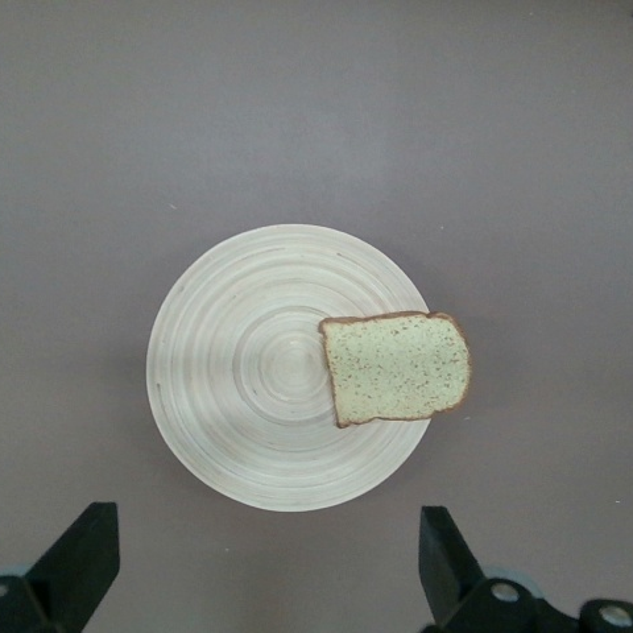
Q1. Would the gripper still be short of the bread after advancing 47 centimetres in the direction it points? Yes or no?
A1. no

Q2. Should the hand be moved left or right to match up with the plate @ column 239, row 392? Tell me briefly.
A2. Going by the photo, left.

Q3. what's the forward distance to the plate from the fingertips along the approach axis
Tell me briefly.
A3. 37.9 centimetres more.

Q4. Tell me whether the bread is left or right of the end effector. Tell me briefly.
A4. Should be right.

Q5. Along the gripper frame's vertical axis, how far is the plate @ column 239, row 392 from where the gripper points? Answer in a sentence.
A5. Move 4.6 centimetres down.

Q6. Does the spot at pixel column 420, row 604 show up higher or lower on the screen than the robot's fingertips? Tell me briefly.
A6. The spot at pixel column 420, row 604 is lower in the camera image.

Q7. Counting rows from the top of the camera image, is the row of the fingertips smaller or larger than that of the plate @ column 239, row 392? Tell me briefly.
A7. The row number is larger for the fingertips.

